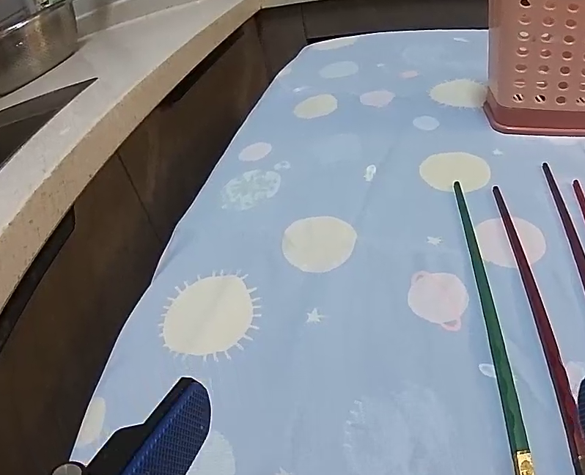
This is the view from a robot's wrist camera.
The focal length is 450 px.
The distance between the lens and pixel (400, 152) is 35 centimeters.
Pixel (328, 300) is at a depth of 26 centimeters.
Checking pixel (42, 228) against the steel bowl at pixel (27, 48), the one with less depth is pixel (42, 228).
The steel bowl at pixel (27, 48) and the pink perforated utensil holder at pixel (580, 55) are 85 centimeters apart.
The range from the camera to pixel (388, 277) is 26 centimeters.
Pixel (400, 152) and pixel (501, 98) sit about 10 centimeters from each other.
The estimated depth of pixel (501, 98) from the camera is 34 centimeters.
